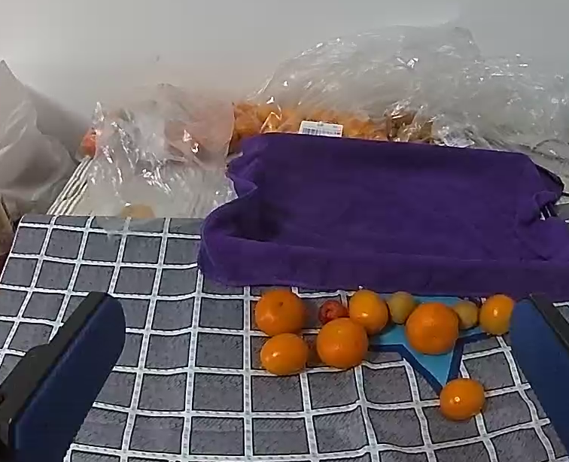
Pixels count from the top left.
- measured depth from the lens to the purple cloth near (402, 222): 47.3 cm
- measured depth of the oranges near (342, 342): 33.4 cm
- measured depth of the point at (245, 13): 59.5 cm
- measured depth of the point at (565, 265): 36.3 cm
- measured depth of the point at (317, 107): 59.8 cm
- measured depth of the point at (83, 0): 58.3 cm
